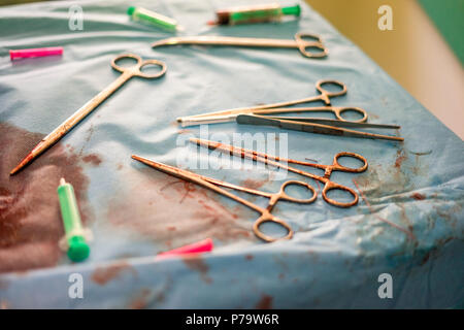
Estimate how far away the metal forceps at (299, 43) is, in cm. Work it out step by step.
Opposite edges: (154, 42), (327, 53)
Real span across the line of sight ≈ 17.9 cm
Apparent span = sqrt((327 - 154)^2 + (53 - 42)^2) = 173 px
Focal length ≈ 620 px
Distance = focal length * real span / apparent span = 620 * 17.9 / 173 = 64.2 cm
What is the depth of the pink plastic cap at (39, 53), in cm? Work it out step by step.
Opposite edges: (9, 55), (63, 51)
Real span across the line of sight ≈ 5.2 cm
Apparent span = sqrt((63 - 9)^2 + (55 - 51)^2) = 54 px
Distance = focal length * real span / apparent span = 620 * 5.2 / 54 = 59.7 cm
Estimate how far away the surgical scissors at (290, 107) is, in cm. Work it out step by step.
Opposite edges: (177, 118), (368, 115)
Real span across the line of sight ≈ 17.0 cm
Apparent span = sqrt((368 - 177)^2 + (118 - 115)^2) = 191 px
Distance = focal length * real span / apparent span = 620 * 17.0 / 191 = 55.2 cm
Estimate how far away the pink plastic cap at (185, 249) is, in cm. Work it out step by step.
Opposite edges: (158, 256), (212, 240)
Real span across the line of sight ≈ 3.8 cm
Apparent span = sqrt((212 - 158)^2 + (256 - 240)^2) = 56 px
Distance = focal length * real span / apparent span = 620 * 3.8 / 56 = 42.1 cm
